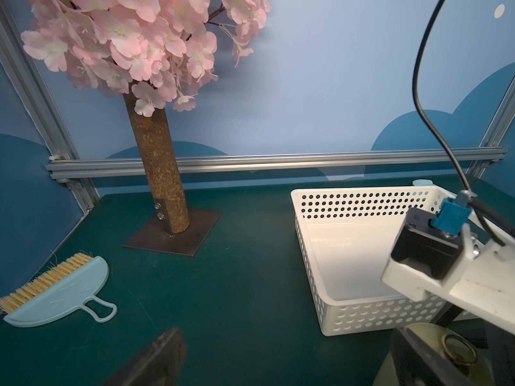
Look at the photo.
the brush at (59,292) forward offset from fingertips along the approach axis:
17 cm
the brush at (59,292) offset left or right of the fingertips:
left 33 cm
the white basket at (347,234) offset from fingertips along pointing direction:
31 cm
the white basket at (347,234) side relative to gripper (left/right):
right
